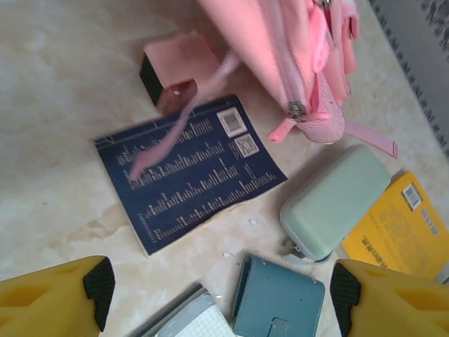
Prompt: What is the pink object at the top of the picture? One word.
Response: Bag

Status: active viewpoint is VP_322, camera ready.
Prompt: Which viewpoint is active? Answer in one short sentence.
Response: The active viewpoint is VP_322.

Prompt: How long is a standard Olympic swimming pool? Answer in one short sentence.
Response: An Olympic swimming pool is 50 metres long.

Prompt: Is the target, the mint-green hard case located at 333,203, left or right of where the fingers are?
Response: right

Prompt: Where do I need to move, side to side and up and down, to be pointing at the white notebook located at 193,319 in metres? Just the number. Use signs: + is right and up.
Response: [-0.027, -0.175]

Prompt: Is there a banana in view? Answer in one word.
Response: No

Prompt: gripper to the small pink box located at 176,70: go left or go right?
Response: left

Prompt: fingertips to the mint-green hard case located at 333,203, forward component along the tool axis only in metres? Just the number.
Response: 0.213

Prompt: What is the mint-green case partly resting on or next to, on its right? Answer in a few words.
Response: A yellow item with a barcode

